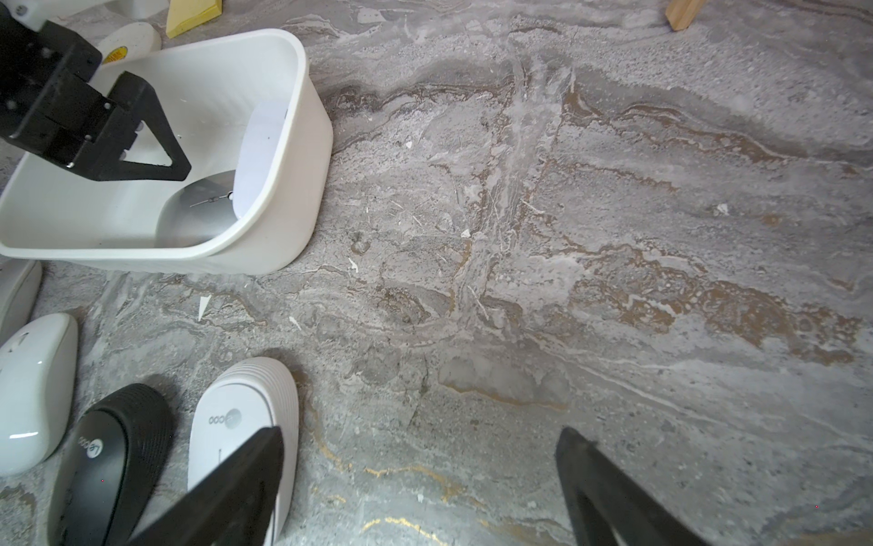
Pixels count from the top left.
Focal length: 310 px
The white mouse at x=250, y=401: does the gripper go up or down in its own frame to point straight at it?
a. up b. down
b
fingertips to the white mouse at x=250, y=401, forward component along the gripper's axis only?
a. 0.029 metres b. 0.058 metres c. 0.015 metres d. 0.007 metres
b
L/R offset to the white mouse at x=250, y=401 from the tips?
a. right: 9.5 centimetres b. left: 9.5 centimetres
b
